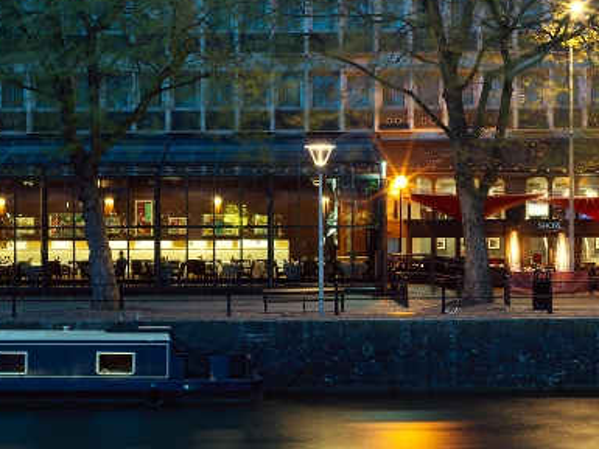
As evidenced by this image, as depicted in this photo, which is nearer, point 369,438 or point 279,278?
point 369,438

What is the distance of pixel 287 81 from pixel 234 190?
997 centimetres

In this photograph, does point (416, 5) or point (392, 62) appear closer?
point (392, 62)

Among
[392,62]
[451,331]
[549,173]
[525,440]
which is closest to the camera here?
[525,440]

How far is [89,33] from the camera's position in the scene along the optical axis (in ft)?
114

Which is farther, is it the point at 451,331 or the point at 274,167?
the point at 274,167

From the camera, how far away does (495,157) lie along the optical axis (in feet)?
127

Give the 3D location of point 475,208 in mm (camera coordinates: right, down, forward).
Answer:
(4547, -402, 38602)

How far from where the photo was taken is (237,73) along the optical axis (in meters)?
36.3

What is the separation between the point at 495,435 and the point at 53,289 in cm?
2071

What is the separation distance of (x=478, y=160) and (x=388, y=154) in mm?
3451

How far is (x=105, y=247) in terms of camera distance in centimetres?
3703

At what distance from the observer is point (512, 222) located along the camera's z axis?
59340 mm

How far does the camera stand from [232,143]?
50.4m

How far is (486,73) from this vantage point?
1477 inches

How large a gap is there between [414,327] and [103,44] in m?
9.94

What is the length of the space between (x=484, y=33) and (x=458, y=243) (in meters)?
14.6

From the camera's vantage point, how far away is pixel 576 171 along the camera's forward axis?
5739 cm

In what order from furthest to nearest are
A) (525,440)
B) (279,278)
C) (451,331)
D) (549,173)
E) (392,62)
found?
(549,173)
(279,278)
(392,62)
(451,331)
(525,440)

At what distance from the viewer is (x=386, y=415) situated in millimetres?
30665

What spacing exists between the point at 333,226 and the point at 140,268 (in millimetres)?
6296

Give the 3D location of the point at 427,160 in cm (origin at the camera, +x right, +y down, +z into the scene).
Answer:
(486, -243, 5692)

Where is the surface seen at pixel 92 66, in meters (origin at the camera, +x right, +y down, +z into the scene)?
(-4.92, -3.78, 35.43)
